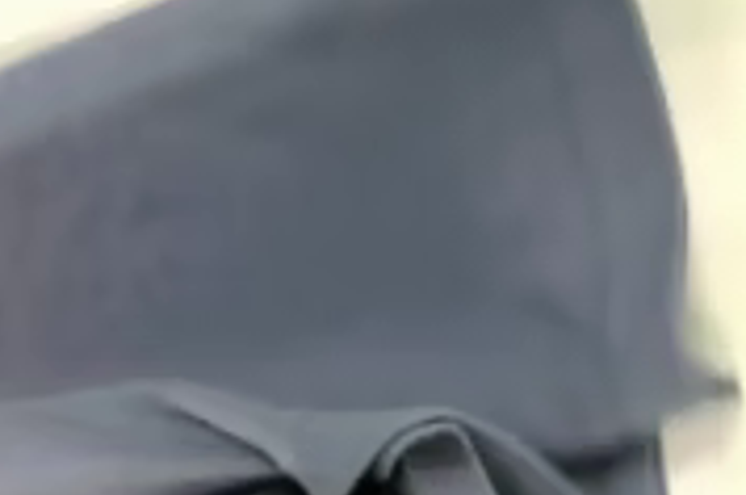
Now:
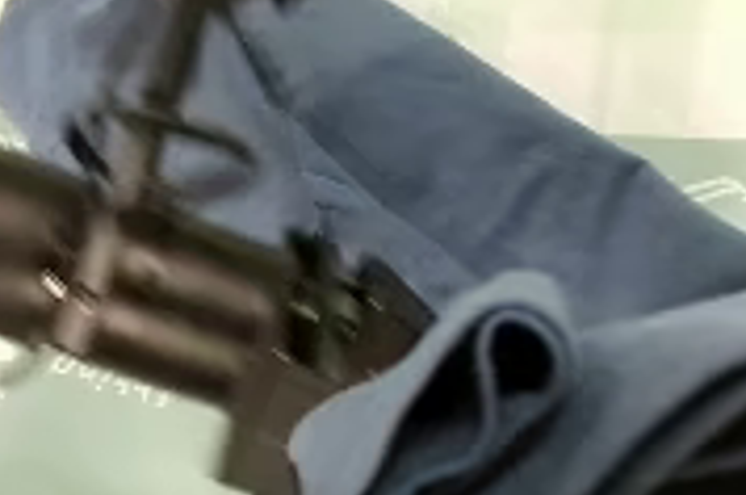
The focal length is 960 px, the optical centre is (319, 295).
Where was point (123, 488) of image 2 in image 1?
out of view
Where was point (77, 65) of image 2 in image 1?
out of view
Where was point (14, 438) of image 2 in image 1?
out of view
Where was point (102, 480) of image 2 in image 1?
out of view
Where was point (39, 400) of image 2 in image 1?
out of view
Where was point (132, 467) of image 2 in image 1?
out of view
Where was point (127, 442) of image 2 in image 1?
out of view
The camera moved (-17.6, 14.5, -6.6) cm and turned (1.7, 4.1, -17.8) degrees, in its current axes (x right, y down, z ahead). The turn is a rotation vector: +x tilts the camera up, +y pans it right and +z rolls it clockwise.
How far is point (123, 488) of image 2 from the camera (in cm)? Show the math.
Same point in image 1: out of view, so can't triangulate
Depth by eye ≈ 54.1 cm
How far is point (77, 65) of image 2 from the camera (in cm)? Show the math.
Same point in image 1: out of view, so can't triangulate
Depth by eye ≈ 51.2 cm
